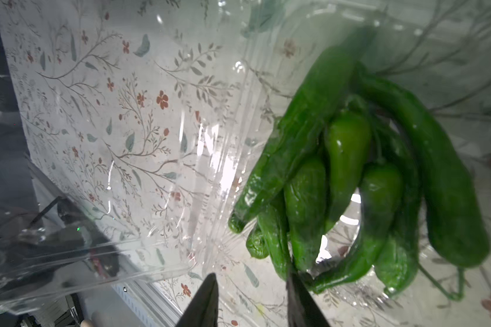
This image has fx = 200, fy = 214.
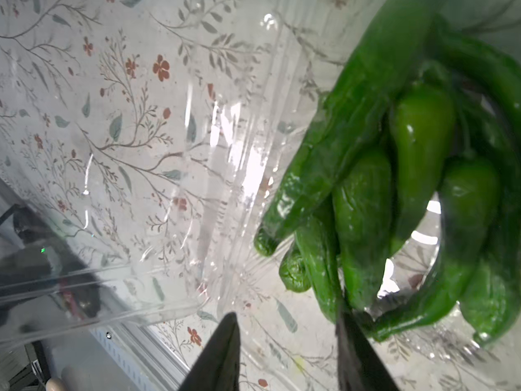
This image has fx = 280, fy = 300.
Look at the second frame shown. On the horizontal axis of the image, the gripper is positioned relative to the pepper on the left.
